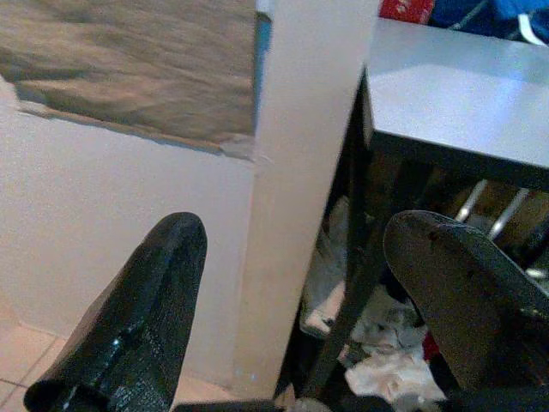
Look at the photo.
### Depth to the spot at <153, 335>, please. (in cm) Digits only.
6.3

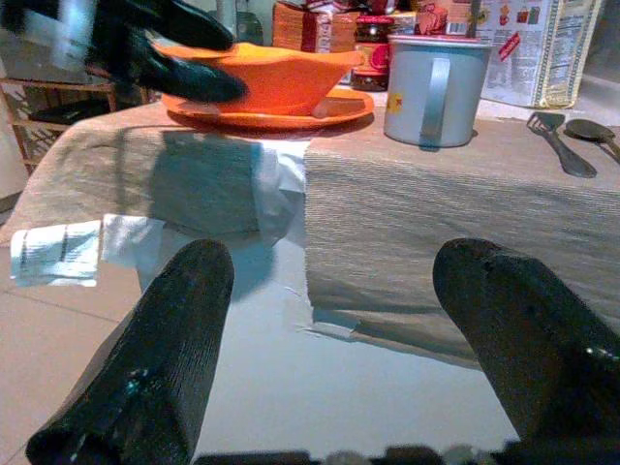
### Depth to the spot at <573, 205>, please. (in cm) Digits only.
26.3

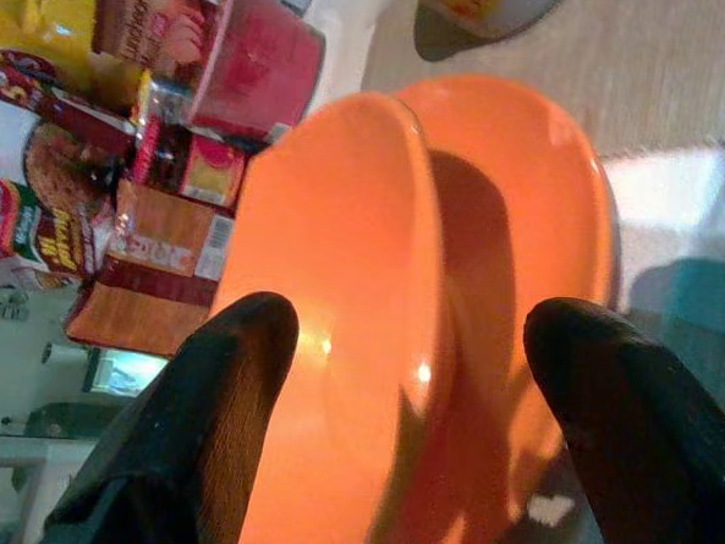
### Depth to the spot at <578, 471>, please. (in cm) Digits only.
8.8

